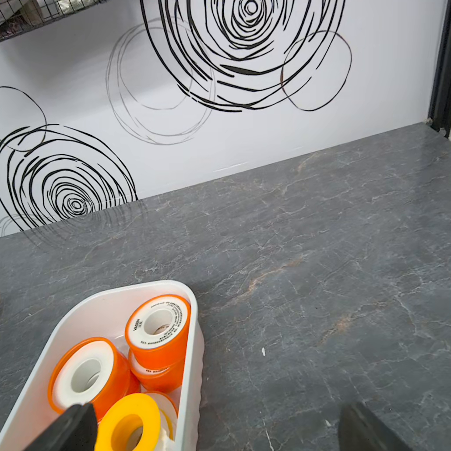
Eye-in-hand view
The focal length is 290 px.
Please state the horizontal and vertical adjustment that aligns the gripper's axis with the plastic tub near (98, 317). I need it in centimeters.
It's 14.1 cm to the left and 13.3 cm down in the gripper's frame.
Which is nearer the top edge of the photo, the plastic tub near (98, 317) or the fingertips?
The plastic tub near (98, 317) is closer to the top edge than the fingertips.
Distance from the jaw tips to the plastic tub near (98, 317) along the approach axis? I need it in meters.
Approx. 0.213 m.
